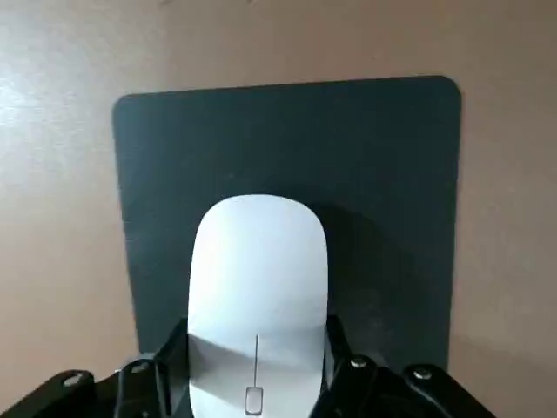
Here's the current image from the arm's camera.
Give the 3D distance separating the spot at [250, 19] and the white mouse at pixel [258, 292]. Approx. 12.1 cm
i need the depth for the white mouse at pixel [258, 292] Approx. 14.0 cm
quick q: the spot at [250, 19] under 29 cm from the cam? Yes
